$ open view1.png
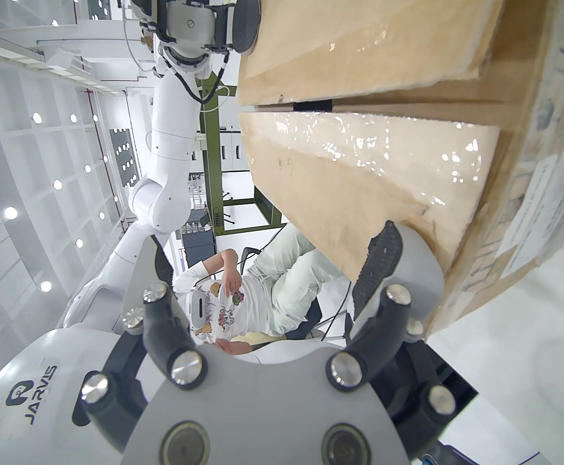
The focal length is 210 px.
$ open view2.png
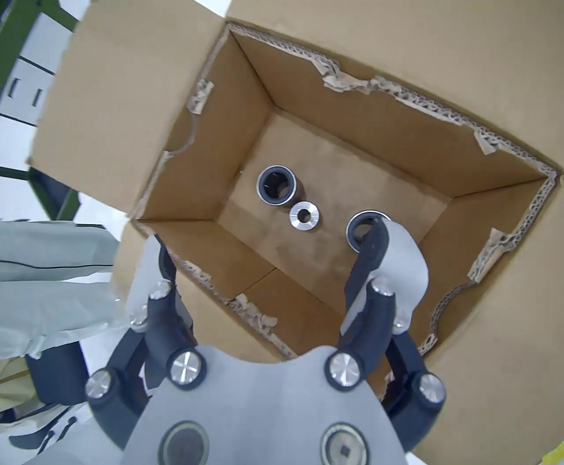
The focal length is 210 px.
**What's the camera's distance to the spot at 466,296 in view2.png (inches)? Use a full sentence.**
Looking through the camera, the spot at 466,296 in view2.png is about 5.7 inches away.

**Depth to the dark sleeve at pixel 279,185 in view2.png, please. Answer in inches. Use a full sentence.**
In camera coordinates, the dark sleeve at pixel 279,185 in view2.png has a depth of 11.3 inches.

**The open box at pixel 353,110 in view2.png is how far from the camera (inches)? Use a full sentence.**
From where the picture was taken, the open box at pixel 353,110 in view2.png is about 8.1 inches away.

